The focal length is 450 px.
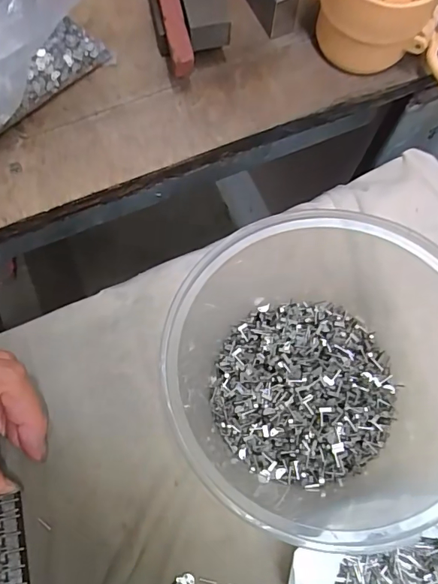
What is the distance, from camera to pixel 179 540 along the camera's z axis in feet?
0.709

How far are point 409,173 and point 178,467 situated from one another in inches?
9.16

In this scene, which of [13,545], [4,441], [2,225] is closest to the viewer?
[13,545]

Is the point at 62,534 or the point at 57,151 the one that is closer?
the point at 62,534

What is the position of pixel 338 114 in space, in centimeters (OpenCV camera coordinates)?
(7.3, -10.8, 29.6)

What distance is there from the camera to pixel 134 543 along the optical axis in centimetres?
21.5

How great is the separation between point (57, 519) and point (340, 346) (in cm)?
17.8

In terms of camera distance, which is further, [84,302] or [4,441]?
[84,302]

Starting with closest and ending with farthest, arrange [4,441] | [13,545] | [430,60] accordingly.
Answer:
[13,545] → [4,441] → [430,60]

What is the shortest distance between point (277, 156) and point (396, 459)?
0.745ft

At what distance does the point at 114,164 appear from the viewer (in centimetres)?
27.1

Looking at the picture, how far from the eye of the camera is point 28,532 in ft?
0.706

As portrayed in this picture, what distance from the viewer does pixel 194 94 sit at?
0.291 meters

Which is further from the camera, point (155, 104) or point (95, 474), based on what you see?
point (155, 104)

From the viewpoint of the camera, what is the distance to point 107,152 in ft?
0.902

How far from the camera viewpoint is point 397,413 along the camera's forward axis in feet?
0.784

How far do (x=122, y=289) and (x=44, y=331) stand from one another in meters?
0.053

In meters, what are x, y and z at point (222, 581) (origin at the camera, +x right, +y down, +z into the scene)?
(0.002, 0.145, 0.209)

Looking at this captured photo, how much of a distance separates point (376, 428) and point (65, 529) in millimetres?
172

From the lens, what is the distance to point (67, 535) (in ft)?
0.709

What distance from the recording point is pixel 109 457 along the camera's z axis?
0.763 feet

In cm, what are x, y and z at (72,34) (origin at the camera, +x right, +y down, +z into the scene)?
(-8.8, -15.1, 28.0)

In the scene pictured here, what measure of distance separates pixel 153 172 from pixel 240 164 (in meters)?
0.092
